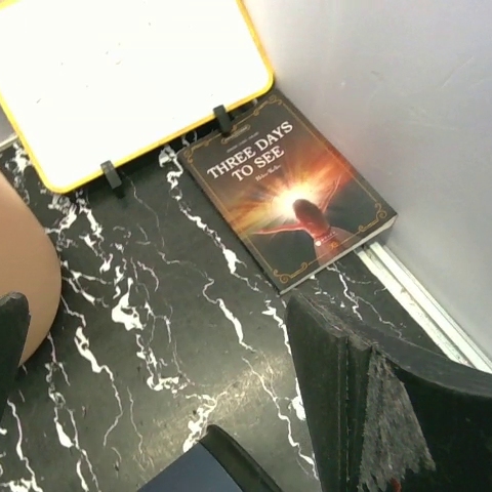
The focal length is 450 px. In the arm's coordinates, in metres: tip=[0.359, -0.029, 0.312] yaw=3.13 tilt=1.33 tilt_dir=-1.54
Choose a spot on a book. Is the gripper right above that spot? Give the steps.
Book: pixel (289, 189)
Spot straight below the gripper: (220, 406)
Gap right in the image ≈ 0.087 m
Gap up in the image ≈ 0.223 m
Image right, in the arm's axes = (cos(yaw), sin(yaw)) = (cos(3.13), sin(3.13)) = (-1.000, 0.012)
Image up, in the arm's axes = (-sin(yaw), cos(yaw)) = (-0.012, -1.000)
Move = gap right · image right + gap up · image up = 0.087 · (-1.000, 0.012) + 0.223 · (-0.012, -1.000) = (-0.090, -0.222) m
Target = tip + move = (0.359, -0.029) + (-0.090, -0.222) = (0.269, -0.251) m
Length of the move = √((-0.090)² + (-0.222)²) = 0.240 m
Lined up (within 0.02 m)? 0.240 ≥ 0.02, so no
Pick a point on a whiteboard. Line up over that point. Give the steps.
Whiteboard: pixel (116, 72)
Spot straight below the gripper: (220, 406)
Gap right in the image ≈ -0.095 m
Gap up in the image ≈ 0.354 m
Image right, in the arm's axes = (cos(yaw), sin(yaw)) = (cos(3.13), sin(3.13)) = (-1.000, 0.012)
Image up, in the arm's axes = (-sin(yaw), cos(yaw)) = (-0.012, -1.000)
Move = gap right · image right + gap up · image up = -0.095 · (-1.000, 0.012) + 0.354 · (-0.012, -1.000) = (0.091, -0.355) m
Target = tip + move = (0.359, -0.029) + (0.091, -0.355) = (0.450, -0.384) m
Length of the move = √(0.091² + (-0.355)²) = 0.366 m
Lined up before the move (within 0.02 m)? 0.366 ≥ 0.02, so no
